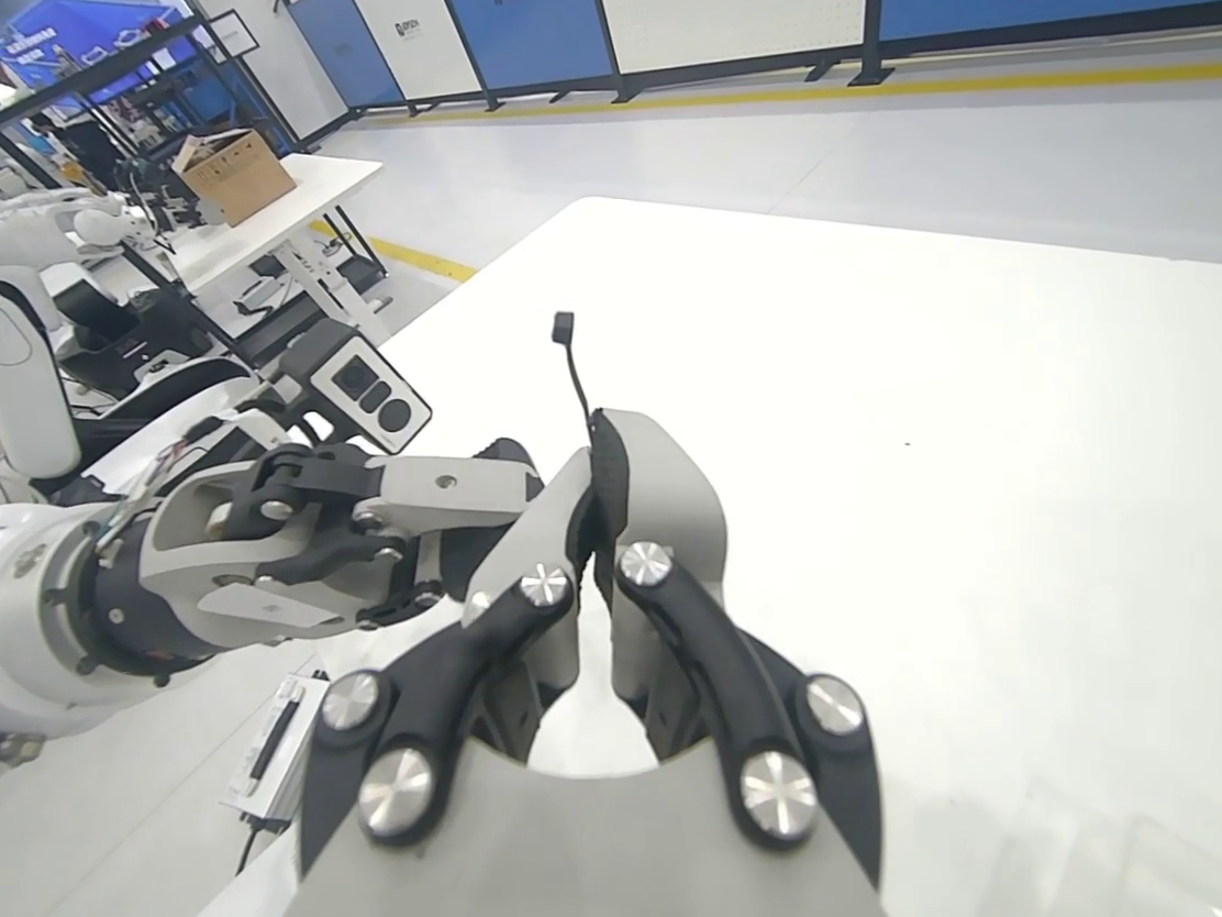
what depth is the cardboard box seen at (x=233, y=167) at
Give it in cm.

132.5

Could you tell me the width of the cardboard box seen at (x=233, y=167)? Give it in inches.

8.8

